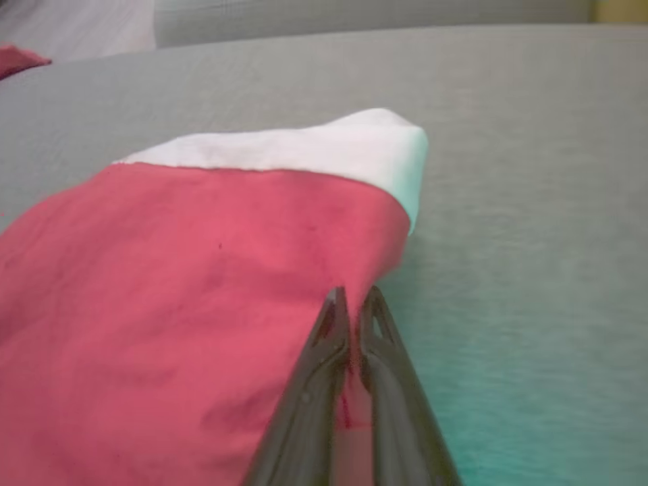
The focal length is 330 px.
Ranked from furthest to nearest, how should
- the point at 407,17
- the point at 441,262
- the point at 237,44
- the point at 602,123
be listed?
the point at 407,17 → the point at 237,44 → the point at 602,123 → the point at 441,262

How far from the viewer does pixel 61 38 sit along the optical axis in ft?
4.724

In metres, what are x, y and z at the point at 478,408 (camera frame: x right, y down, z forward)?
(0.055, 0.059, 0.110)

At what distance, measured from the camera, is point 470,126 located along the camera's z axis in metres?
0.181

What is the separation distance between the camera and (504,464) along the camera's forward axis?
0.330 feet

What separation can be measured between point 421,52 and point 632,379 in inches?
8.86

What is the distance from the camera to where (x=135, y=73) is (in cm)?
31.0

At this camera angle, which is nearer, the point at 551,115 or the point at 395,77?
the point at 551,115

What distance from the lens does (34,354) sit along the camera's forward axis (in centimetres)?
14.6

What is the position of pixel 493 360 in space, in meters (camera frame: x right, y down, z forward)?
(0.063, 0.044, 0.117)

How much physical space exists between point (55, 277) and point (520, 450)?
209 millimetres

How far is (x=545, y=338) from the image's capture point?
0.382 ft

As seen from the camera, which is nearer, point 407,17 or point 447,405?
point 447,405

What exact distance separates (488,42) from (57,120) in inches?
13.41

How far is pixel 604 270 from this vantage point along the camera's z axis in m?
0.124

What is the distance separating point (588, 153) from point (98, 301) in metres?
0.240

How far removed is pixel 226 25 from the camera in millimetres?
444

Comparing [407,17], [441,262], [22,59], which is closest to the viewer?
[441,262]

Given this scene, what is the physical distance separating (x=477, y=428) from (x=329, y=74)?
23.0 centimetres

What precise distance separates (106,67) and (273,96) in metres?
0.206

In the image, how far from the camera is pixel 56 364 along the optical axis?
140mm

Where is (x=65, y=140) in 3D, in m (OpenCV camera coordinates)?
(-0.198, -0.079, 0.271)

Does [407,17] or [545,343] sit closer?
[545,343]
